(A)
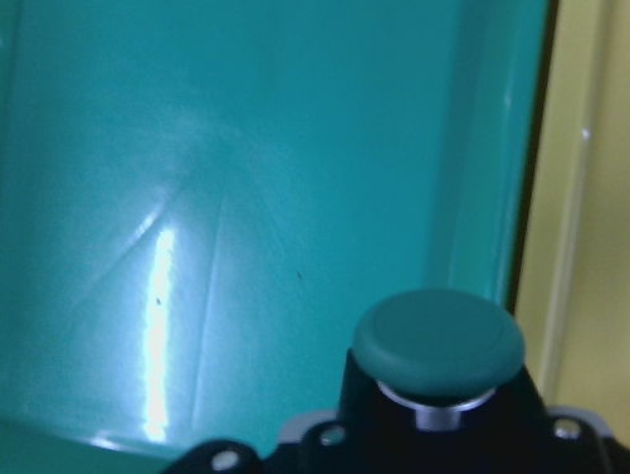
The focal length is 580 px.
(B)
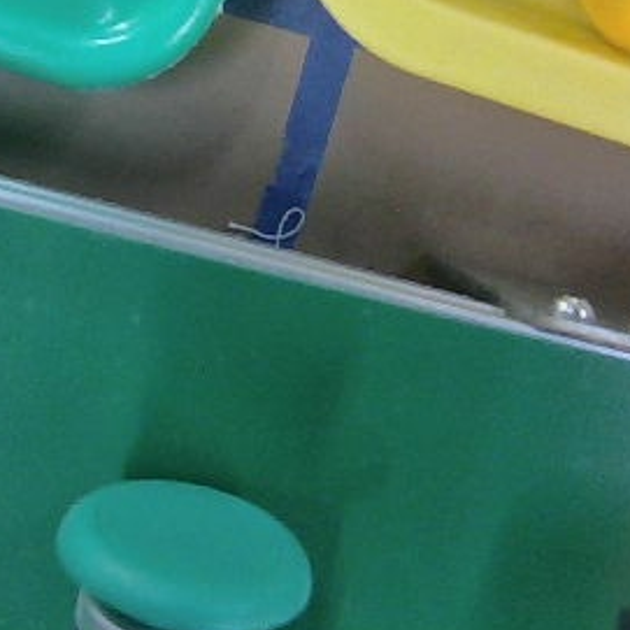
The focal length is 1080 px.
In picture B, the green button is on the left.
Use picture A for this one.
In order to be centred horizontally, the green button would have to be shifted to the left.
